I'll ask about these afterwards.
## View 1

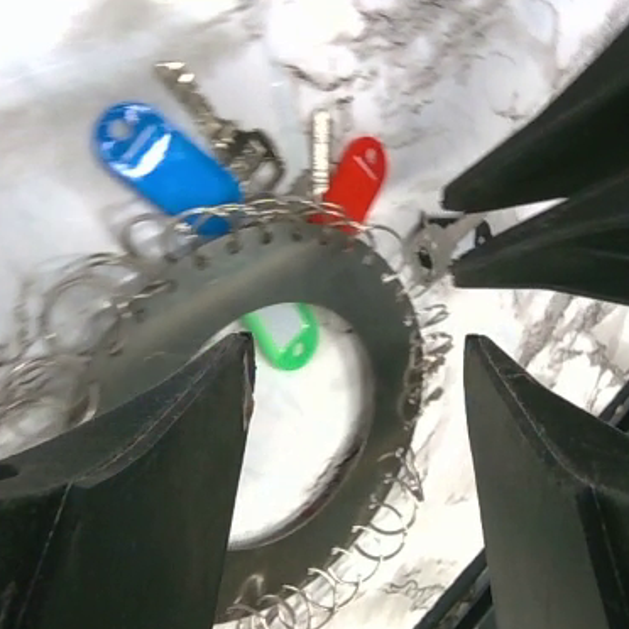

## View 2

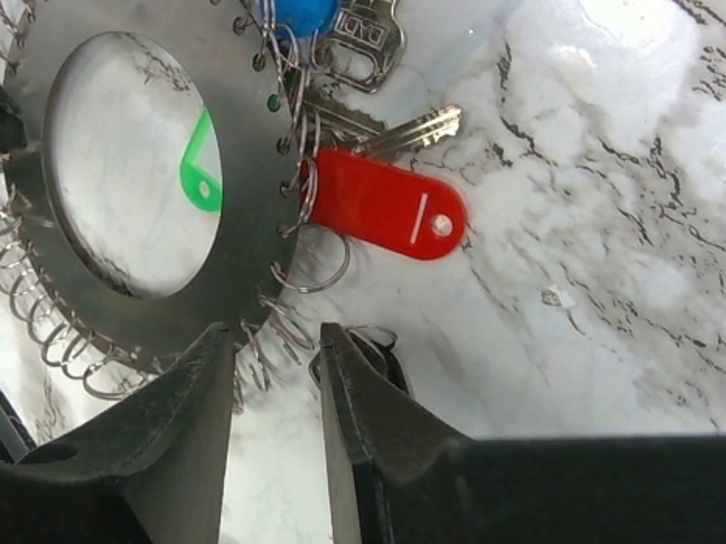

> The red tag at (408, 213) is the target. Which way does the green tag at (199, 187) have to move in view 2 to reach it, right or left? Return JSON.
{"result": "right"}
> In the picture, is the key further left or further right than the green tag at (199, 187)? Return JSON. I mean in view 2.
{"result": "right"}
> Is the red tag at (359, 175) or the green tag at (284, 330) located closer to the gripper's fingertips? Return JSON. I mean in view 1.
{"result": "green tag"}
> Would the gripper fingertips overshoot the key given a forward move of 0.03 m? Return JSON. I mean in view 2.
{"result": false}
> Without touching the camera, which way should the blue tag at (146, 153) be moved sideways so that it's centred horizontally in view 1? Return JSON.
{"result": "right"}
